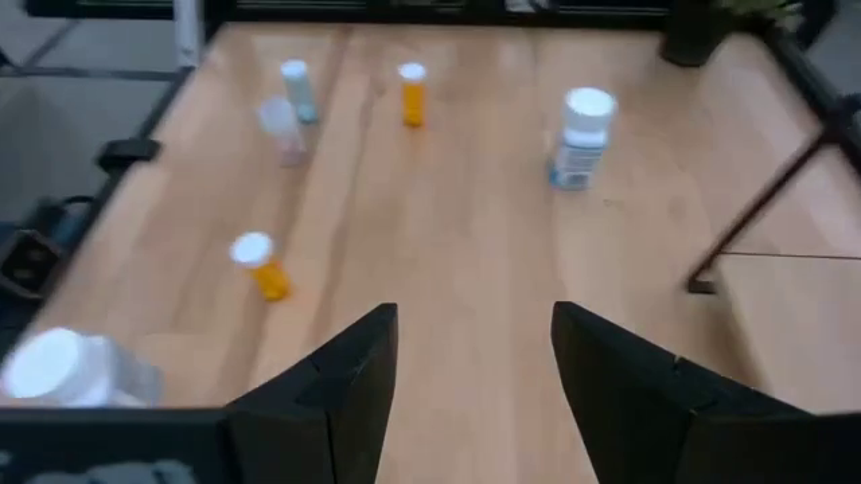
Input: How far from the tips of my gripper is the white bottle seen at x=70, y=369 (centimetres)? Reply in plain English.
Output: Straight-line range from the fingertips to the white bottle seen at x=70, y=369: 24 centimetres.
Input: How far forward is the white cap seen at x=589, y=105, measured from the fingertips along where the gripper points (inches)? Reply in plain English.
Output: To be level with the white cap seen at x=589, y=105, the gripper must still advance 11 inches.
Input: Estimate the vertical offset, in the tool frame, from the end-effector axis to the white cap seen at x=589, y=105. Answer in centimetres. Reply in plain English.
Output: For the arm to point straight at the white cap seen at x=589, y=105, its up/down shift in the end effector's frame is 4 centimetres up.
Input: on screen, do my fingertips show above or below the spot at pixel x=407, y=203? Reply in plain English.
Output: The fingertips appear below the spot at pixel x=407, y=203 in the image.
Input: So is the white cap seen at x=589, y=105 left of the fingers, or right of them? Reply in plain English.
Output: Aligning the TCP with the white cap seen at x=589, y=105 requires a shift to the right.
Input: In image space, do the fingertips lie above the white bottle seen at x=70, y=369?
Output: Yes.
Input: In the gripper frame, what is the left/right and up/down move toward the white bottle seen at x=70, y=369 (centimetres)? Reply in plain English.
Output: The in-plane displacement from the gripper axis to the white bottle seen at x=70, y=369 amounts to 21 centimetres to the left and 9 centimetres down.
